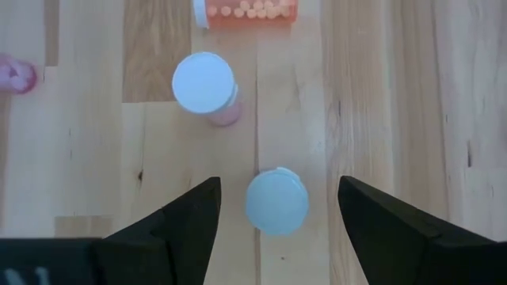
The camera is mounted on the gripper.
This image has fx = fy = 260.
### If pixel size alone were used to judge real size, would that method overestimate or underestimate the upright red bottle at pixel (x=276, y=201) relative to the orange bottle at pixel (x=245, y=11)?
overestimate

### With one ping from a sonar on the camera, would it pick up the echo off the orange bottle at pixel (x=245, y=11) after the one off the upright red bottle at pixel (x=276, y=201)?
yes

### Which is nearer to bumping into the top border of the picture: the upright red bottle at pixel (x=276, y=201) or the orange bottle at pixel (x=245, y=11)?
the orange bottle

